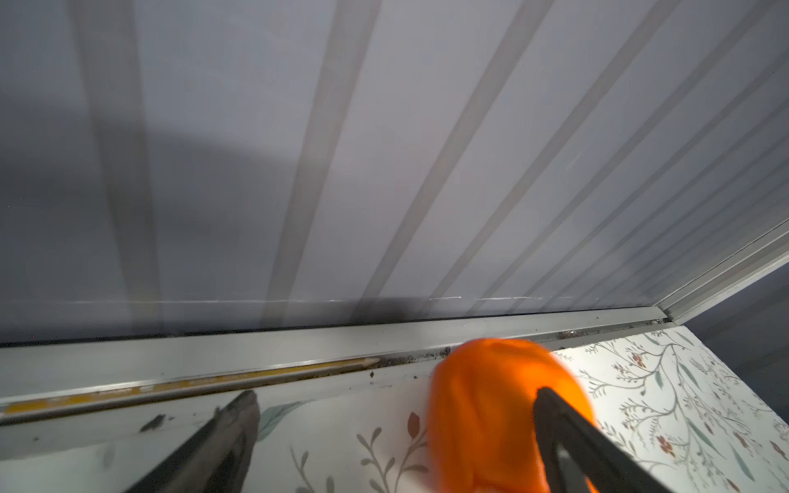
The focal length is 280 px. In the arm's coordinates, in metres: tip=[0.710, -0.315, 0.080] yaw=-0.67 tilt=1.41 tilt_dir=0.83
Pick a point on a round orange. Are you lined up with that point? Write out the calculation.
Round orange: at (483, 405)
Going straight down, the gripper lands at: (345, 461)
Gap right in the image ≈ 0.038 m
Gap up in the image ≈ 0.006 m
Image right, in the arm's axes = (cos(yaw), sin(yaw)) = (cos(-0.67), sin(-0.67)) = (0.784, -0.621)
Image up, in the arm's axes = (-sin(yaw), cos(yaw)) = (0.621, 0.784)
Move = gap right · image right + gap up · image up = 0.038 · (0.784, -0.621) + 0.006 · (0.621, 0.784) = (0.034, -0.019) m
Target = tip + move = (0.710, -0.315) + (0.034, -0.019) = (0.744, -0.334) m
Distance to move = √(0.034² + (-0.019)²) = 0.039 m
Lined up (within 0.02 m)? 0.039 ≥ 0.02, so no
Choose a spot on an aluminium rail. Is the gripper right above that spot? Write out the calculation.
Aluminium rail: at (298, 354)
Going straight down, the gripper lands at: (345, 461)
Gap right in the image ≈ -0.031 m
Gap up in the image ≈ 0.050 m
Image right, in the arm's axes = (cos(yaw), sin(yaw)) = (cos(-0.67), sin(-0.67)) = (0.784, -0.621)
Image up, in the arm's axes = (-sin(yaw), cos(yaw)) = (0.621, 0.784)
Move = gap right · image right + gap up · image up = -0.031 · (0.784, -0.621) + 0.050 · (0.621, 0.784) = (0.007, 0.058) m
Target = tip + move = (0.710, -0.315) + (0.007, 0.058) = (0.717, -0.257) m
Distance to move = √(0.007² + 0.058²) = 0.058 m
Lined up (within 0.02 m)? 0.058 ≥ 0.02, so no
